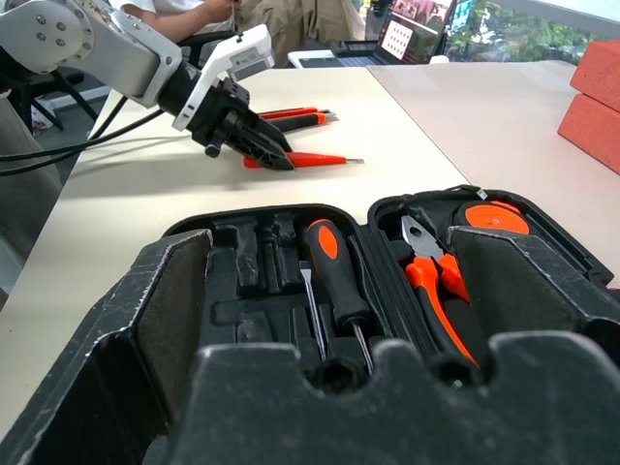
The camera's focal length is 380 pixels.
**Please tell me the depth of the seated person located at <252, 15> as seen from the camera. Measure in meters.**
Estimated at 1.056 m.

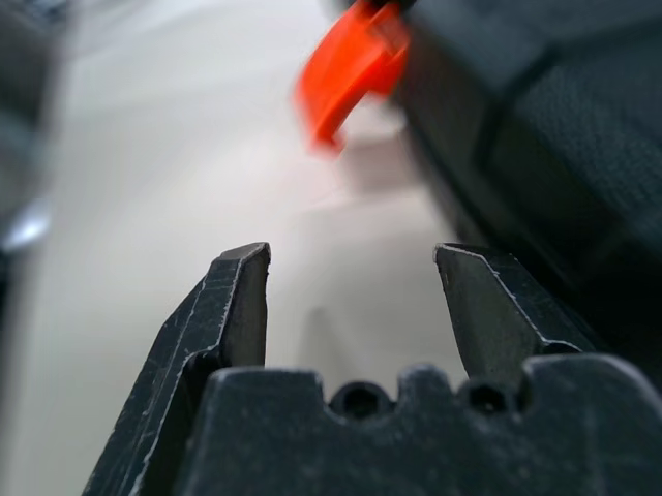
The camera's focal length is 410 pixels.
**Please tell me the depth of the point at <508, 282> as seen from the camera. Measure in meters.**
Estimated at 0.073 m.

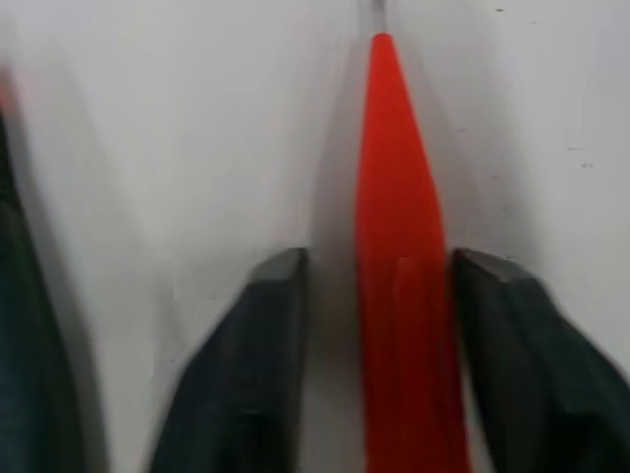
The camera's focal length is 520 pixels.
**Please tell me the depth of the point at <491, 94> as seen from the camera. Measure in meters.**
Estimated at 0.111 m.

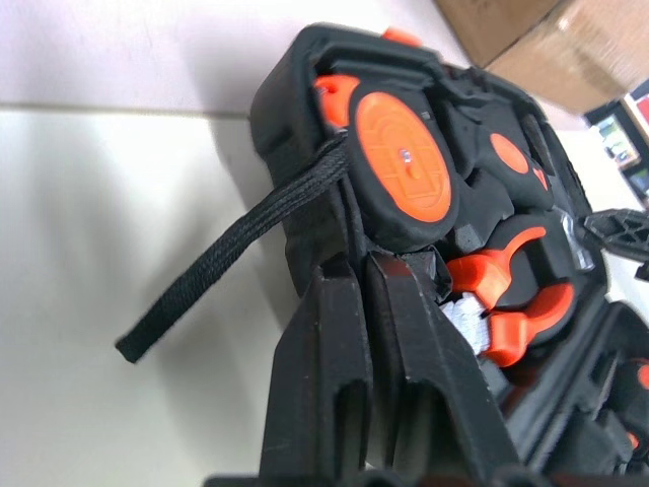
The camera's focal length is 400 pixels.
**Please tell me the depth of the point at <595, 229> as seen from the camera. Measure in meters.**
Estimated at 0.248 m.

